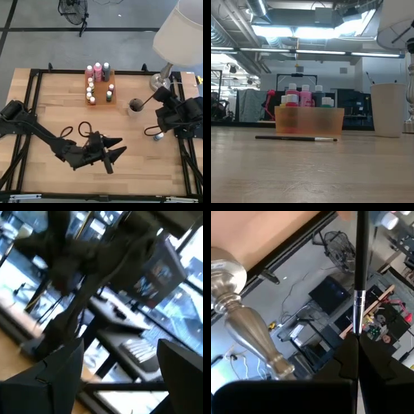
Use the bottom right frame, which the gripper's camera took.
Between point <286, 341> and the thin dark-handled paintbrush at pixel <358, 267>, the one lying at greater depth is point <286, 341>.
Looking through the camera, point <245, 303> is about 2.0 meters away.
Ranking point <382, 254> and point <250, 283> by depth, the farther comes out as point <382, 254>.
